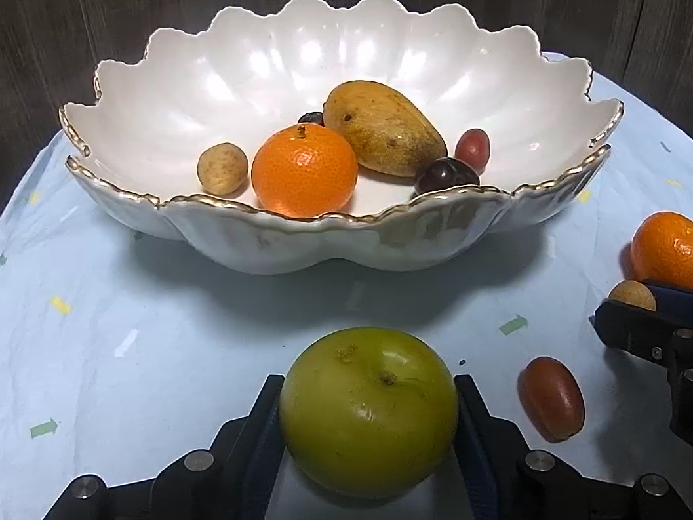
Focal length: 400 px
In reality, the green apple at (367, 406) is 4 cm wide.
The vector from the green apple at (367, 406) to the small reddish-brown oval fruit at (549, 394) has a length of 7 cm.
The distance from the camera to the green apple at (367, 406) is 9 cm.
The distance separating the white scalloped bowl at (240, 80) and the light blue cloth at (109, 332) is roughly 20 cm.
